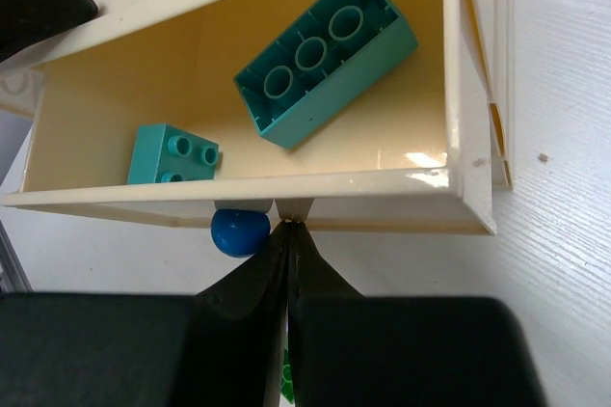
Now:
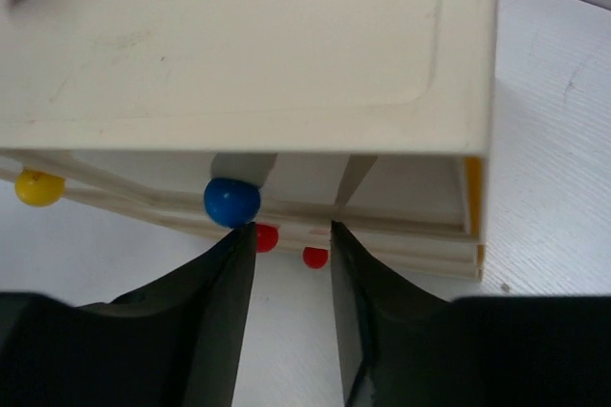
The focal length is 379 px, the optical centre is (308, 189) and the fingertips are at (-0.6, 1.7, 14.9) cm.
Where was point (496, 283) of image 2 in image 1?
[533, 155]
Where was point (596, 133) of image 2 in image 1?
out of view
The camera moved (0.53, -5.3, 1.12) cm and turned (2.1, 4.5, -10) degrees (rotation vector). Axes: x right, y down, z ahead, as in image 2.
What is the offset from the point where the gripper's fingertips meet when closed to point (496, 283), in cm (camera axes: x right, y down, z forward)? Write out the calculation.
In image 1: (533, 155)
Lens distortion: small
With the camera's turn undone = (533, 155) rotated by (-2.1, -4.5, 10) degrees = (496, 205)
Shift in y = 205 − 283 = -78 px
Pixels from centre = 205 − 189 = 16 px
Depth = (focal length × move down − pixels from centre × move ahead) ÷ shift = (379 × (-5.3) − 16 × 1.12) ÷ (-78) = (-2008.7 − 17.92) ÷ (-78) = -2026.62 ÷ (-78) = 26.0 cm
Right of the camera = (x − centre x) × depth ÷ focal length = (496 − 308) × 26.0 ÷ 379 = 12.9 cm
Down from the camera = (y − centre y) × depth ÷ focal length = (283 − 189) × 26.0 ÷ 379 = 6.4 cm
Offset = (right, down, depth) − fingertips = (12.9, 6.4, 26.0) − (-0.6, 1.7, 14.9) = (13.5, 4.7, 11.1) cm
Between the fingers? no
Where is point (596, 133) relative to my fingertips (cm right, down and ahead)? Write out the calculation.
In image 1: out of view, so can't triangulate
Depth by eye ≈ 26.6 cm
Right of the camera ≈ 20.5 cm
Down from the camera ≈ -4.0 cm
Offset = (right, down, depth) − fingertips = (20.5, -4.0, 26.6) − (-0.6, 1.7, 14.9) = (21.1, -5.7, 11.7) cm
Between the fingers? no
